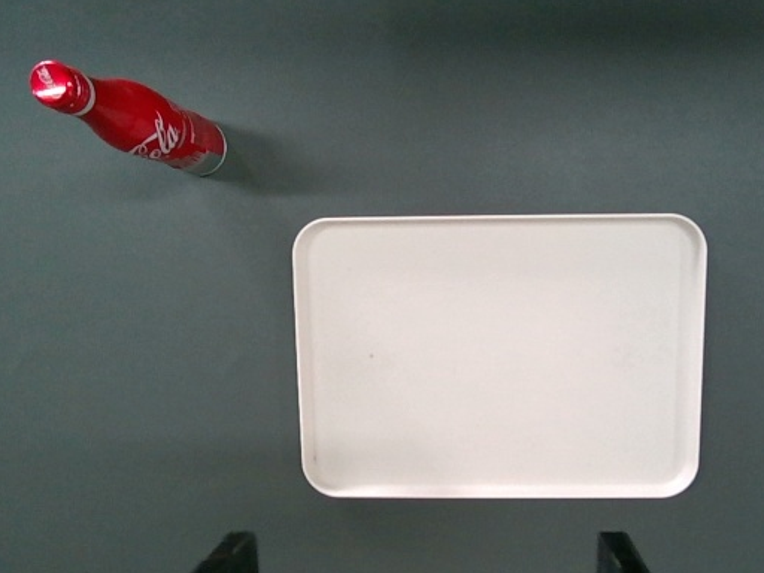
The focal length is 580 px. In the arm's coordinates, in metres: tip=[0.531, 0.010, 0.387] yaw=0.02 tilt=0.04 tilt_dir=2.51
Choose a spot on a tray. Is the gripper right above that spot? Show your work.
Tray: at (488, 357)
Spot straight below the gripper: (462, 357)
Error right in the picture ~ 0.025 m
Error up in the picture ~ 0.000 m
Picture right, in the arm's axes = (cos(yaw), sin(yaw)) = (cos(0.02), sin(0.02)) = (1.000, 0.020)
Picture up, in the arm's axes = (-sin(yaw), cos(yaw)) = (-0.020, 1.000)
Move = error right * picture right + error up * picture up = 0.025 * (1.000, 0.020) + 0.000 * (-0.020, 1.000) = (0.025, 0.001) m
New position = tip + move = (0.531, 0.010) + (0.025, 0.001) = (0.556, 0.011) m
Length of the move = sqrt(0.025**2 + 0.001**2) = 0.025 m
Lined up (within 0.02 m)? 0.025 >= 0.02, so no
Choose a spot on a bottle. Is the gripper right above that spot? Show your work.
Bottle: at (127, 112)
Spot straight below the gripper: (462, 357)
Error right in the picture ~ -0.226 m
Error up in the picture ~ 0.195 m
Picture right, in the arm's axes = (cos(yaw), sin(yaw)) = (cos(0.02), sin(0.02)) = (1.000, 0.020)
Picture up, in the arm's axes = (-sin(yaw), cos(yaw)) = (-0.020, 1.000)
Move = error right * picture right + error up * picture up = -0.226 * (1.000, 0.020) + 0.195 * (-0.020, 1.000) = (-0.230, 0.190) m
New position = tip + move = (0.531, 0.010) + (-0.230, 0.190) = (0.301, 0.200) m
Length of the move = sqrt((-0.230)**2 + 0.190**2) = 0.298 m
Lined up (within 0.02 m)? 0.298 >= 0.02, so no
